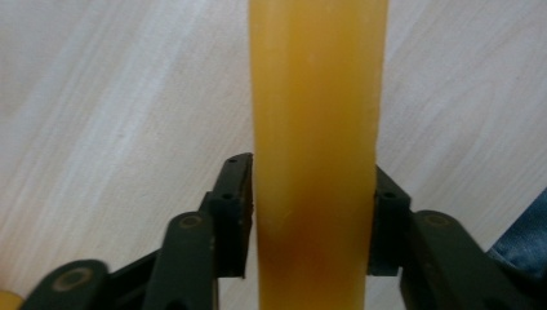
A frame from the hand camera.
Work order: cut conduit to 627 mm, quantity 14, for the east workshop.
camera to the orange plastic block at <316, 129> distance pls 6.4 centimeters.
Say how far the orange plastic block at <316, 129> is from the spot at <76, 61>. 12.0 centimeters.
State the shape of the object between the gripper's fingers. It is long and straight, like a bar or tube.
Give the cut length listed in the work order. 627 mm
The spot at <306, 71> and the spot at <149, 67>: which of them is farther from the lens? The spot at <149, 67>.
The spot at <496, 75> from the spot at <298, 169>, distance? 12.7 centimeters.
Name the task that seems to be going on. Gripping a long yellow-orange object
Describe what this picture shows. A black two-fingered gripper is positioned around a long yellow-orange object above a pale wood-grain surface, with a bit of blue fabric at the right edge.
